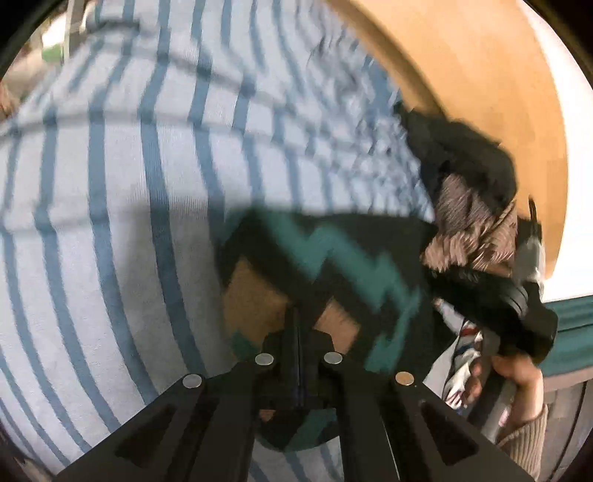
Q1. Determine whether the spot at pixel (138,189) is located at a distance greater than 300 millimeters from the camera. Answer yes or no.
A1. no

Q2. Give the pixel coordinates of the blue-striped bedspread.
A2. (111,222)

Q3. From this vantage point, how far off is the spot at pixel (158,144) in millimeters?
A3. approx. 137 millimeters

